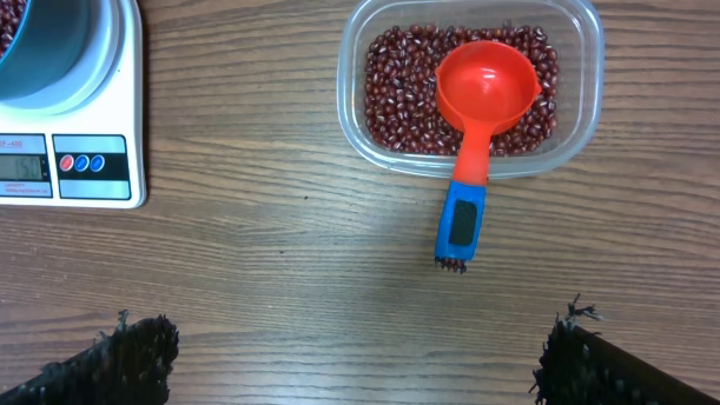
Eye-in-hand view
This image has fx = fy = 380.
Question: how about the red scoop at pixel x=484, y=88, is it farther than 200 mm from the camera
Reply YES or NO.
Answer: YES

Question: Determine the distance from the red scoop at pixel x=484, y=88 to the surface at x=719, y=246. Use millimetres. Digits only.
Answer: 217

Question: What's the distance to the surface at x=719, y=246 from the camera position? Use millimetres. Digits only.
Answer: 286

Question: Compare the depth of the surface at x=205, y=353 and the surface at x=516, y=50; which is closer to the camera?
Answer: surface at x=516, y=50

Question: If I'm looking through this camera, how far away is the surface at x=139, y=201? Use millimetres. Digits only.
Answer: 326

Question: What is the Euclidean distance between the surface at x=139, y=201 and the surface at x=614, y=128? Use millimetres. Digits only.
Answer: 390

